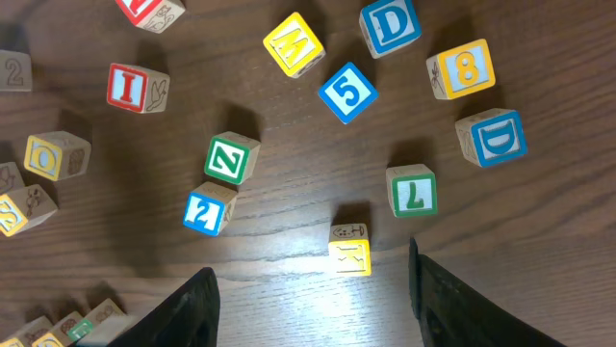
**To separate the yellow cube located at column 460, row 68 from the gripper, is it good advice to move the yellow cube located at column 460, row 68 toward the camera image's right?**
yes

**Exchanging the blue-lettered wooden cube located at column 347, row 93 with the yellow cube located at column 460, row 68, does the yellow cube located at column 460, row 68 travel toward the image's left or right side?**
left

